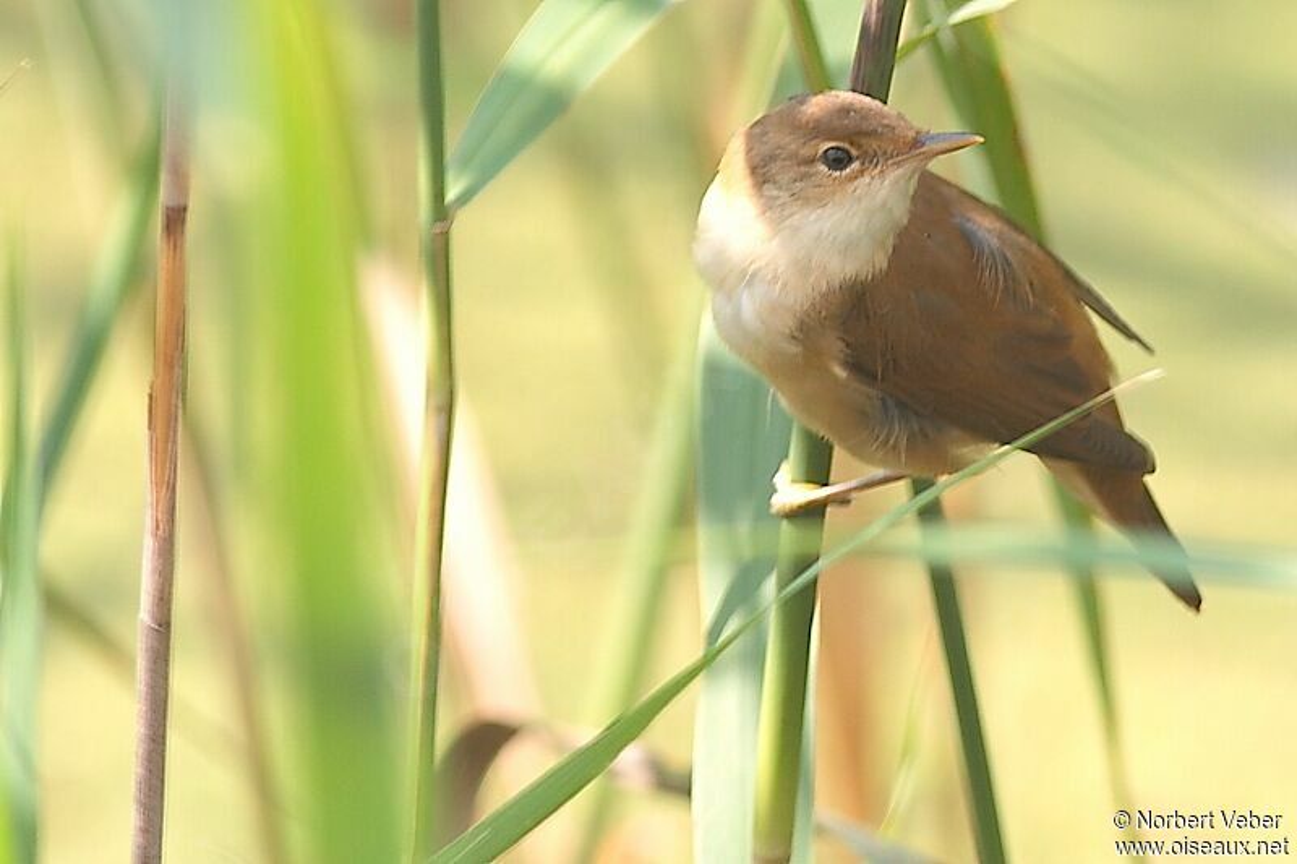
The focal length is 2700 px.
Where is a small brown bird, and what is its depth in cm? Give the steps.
Position in the image: (908, 310)
Endpoints: (728, 154), (1200, 597)
Span in the image = sqrt((1200 - 728)^2 + (597 - 154)^2) = 647 px
True span ≈ 11.7 cm
Depth = focal length * true span / span in the image = 2700 * 11.7 / 647 = 48.8 cm
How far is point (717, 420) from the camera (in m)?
0.423
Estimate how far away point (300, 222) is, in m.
0.274
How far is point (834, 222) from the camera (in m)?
0.482
